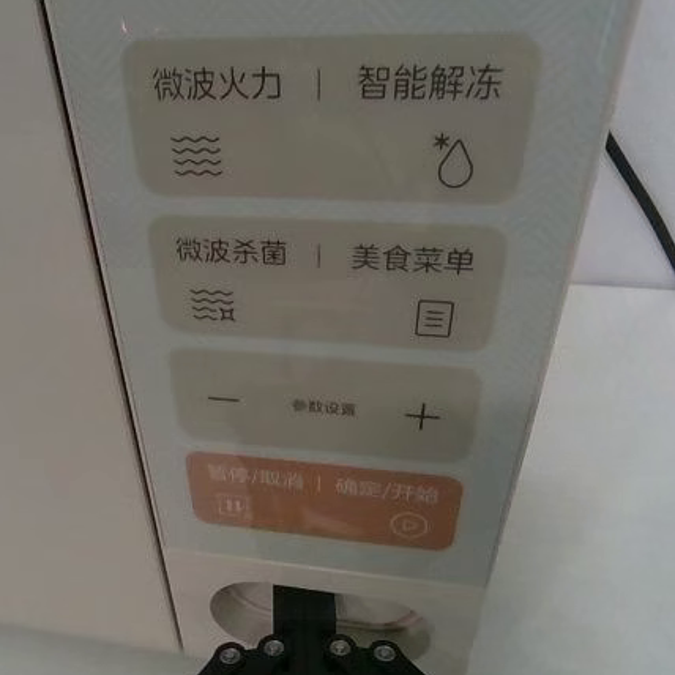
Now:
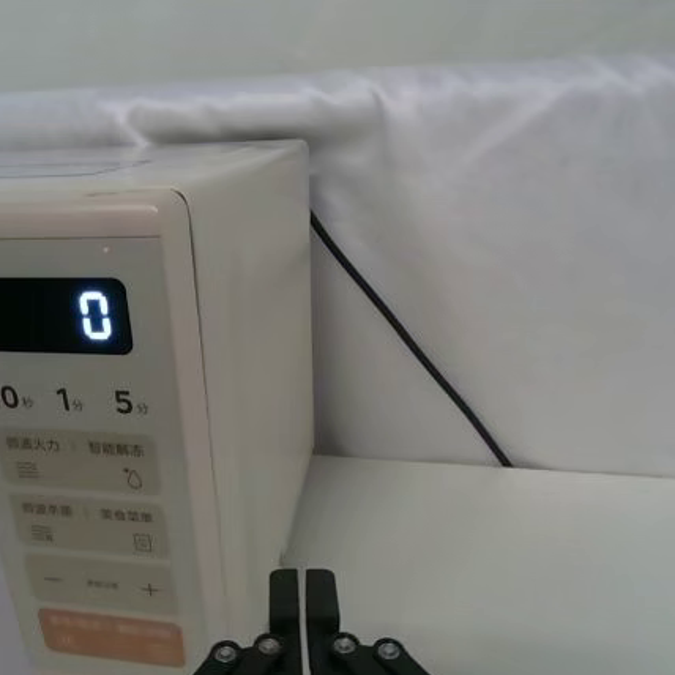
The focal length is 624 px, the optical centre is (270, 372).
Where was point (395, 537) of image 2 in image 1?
[579, 370]
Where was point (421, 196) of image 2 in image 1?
out of view
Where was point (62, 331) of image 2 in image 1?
out of view
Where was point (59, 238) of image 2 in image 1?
out of view
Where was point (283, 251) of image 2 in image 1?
out of view
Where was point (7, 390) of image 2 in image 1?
out of view
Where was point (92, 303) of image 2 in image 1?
out of view
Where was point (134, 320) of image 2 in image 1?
out of view
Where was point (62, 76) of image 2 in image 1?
out of view
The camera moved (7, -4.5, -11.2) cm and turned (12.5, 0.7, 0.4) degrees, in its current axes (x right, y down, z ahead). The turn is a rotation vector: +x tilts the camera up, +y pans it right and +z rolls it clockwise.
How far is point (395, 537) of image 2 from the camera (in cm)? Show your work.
Match in image 1: (579, 370)
Lens distortion: small
Corrected for the turn = (579, 370) rotated by (-12.5, -0.7, -0.4) degrees = (577, 506)
Disparity in x = 577 - 395 = 182 px
Pixels from centre = 577 - 270 = 307 px
Depth = (focal length * move right - pixels from centre * move ahead) / disparity = (624 * 7 - 307 * (-11.2)) / 182 = (4368 - (-3438.4)) / 182 = 7806.4 / 182 = 42.9 cm
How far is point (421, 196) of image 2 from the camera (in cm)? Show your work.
Match in image 1: out of view, so can't triangulate
Depth by eye ≈ 42.3 cm
